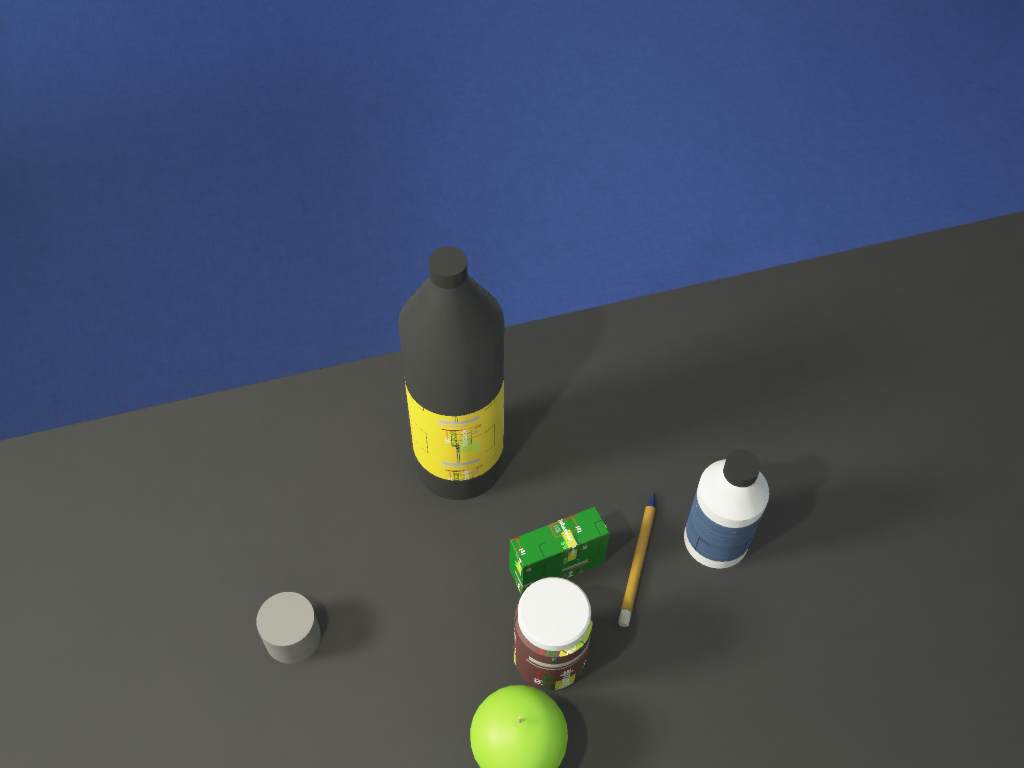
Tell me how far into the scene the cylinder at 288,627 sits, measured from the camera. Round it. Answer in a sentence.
The camera's distance to the cylinder at 288,627 comes out to 99 centimeters.

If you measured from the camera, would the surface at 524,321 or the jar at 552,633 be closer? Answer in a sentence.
Of the surface at 524,321 and the jar at 552,633, the lower depth value goes to the jar at 552,633.

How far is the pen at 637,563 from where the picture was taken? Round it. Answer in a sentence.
In camera coordinates, the pen at 637,563 has a depth of 107 centimeters.

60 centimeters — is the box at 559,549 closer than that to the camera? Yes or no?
No.

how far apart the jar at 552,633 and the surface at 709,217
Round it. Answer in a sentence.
In the real scene, the jar at 552,633 and the surface at 709,217 are separated by 150 centimeters, point to point.

